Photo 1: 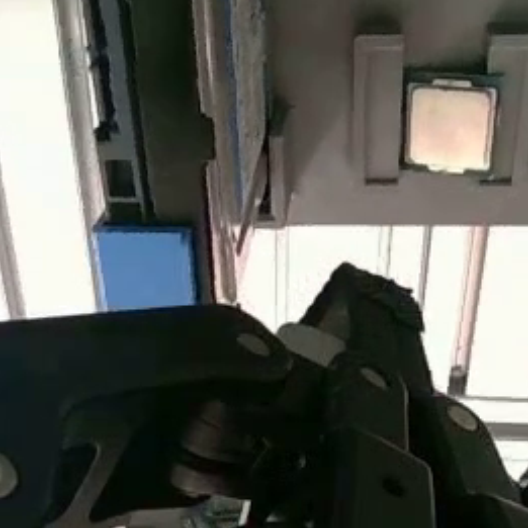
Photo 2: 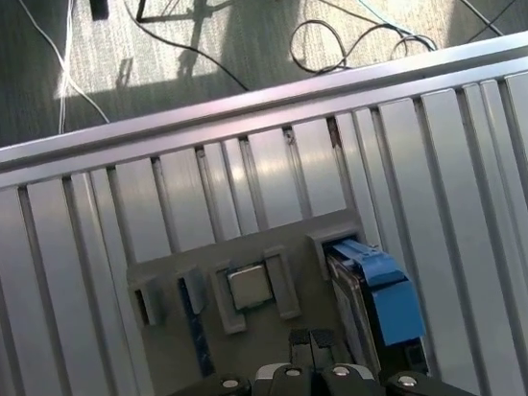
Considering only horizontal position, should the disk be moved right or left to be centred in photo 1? right
